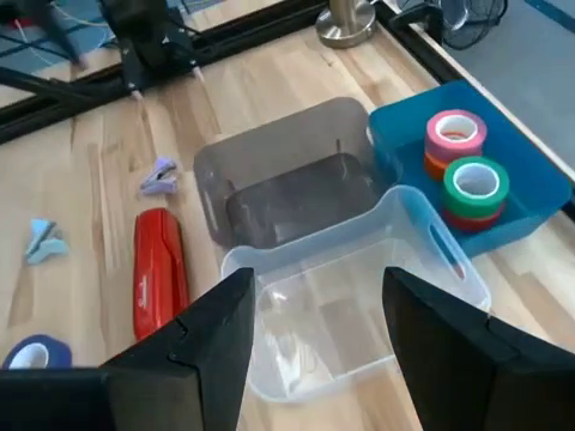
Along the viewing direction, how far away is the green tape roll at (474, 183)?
It's 39.4 centimetres away.
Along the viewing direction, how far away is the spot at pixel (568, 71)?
It's 164.6 centimetres away.
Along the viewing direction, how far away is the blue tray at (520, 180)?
It's 40.4 centimetres away.
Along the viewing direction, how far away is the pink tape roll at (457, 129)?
It's 43.2 centimetres away.
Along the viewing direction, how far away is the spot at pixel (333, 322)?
It's 38.6 centimetres away.
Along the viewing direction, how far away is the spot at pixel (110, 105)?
It's 64.7 centimetres away.
